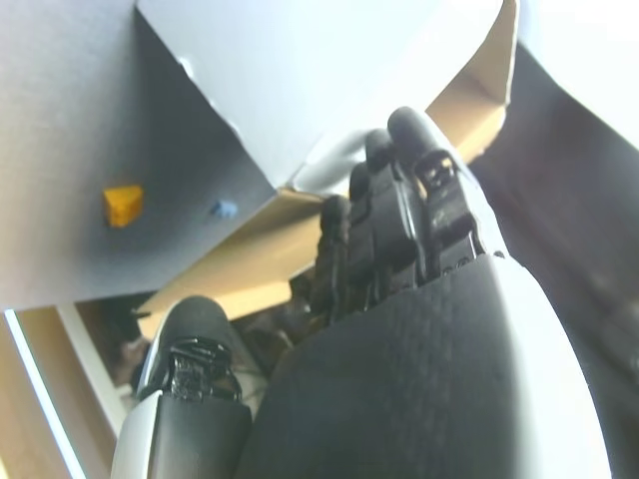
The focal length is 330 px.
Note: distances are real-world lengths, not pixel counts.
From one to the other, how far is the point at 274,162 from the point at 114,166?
0.725ft

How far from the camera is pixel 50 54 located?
19.8 cm

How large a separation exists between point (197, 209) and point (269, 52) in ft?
0.971

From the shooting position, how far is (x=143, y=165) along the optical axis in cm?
31.0

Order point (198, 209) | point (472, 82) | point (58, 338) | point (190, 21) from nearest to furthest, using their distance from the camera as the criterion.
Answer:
point (190, 21) < point (472, 82) < point (198, 209) < point (58, 338)

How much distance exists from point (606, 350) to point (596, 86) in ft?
1.913

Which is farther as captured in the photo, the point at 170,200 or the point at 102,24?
the point at 170,200

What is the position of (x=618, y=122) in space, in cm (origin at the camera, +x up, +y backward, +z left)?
(16.1, -39.0, -33.5)

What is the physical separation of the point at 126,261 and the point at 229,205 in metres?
0.143

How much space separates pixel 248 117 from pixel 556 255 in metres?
0.780

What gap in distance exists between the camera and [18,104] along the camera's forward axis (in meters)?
0.208

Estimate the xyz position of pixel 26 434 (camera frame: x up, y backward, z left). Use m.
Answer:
(-0.255, -0.450, 0.447)

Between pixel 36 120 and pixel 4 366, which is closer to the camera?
pixel 36 120

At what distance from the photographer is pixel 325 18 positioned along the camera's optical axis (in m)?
0.146

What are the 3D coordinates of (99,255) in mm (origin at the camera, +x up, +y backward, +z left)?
(-1, -370, 274)

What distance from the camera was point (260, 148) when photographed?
159 millimetres

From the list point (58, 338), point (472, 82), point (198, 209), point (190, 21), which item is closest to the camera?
point (190, 21)

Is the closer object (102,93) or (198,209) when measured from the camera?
(102,93)

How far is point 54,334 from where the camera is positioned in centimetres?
56.8

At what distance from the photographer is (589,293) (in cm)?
70.0

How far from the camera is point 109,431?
20.67 inches

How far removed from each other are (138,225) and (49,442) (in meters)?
0.372

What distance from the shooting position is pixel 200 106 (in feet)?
0.975
